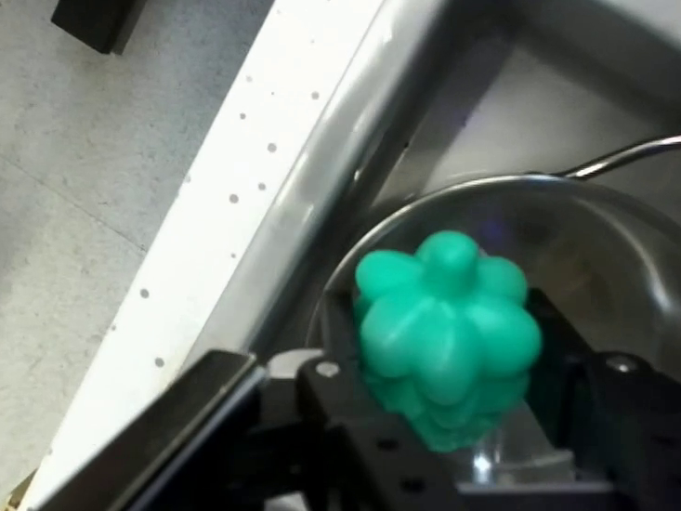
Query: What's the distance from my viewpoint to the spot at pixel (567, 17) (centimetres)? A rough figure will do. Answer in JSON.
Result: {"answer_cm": 18}
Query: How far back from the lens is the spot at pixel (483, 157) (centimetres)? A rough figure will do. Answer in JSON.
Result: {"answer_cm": 22}
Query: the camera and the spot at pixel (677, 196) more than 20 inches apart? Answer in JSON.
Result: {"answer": false}
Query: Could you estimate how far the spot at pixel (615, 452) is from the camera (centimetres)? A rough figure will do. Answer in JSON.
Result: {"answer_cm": 10}
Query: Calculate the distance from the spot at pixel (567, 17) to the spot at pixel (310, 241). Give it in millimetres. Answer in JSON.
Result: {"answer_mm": 90}
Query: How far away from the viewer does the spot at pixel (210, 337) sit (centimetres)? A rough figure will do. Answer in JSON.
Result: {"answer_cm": 20}
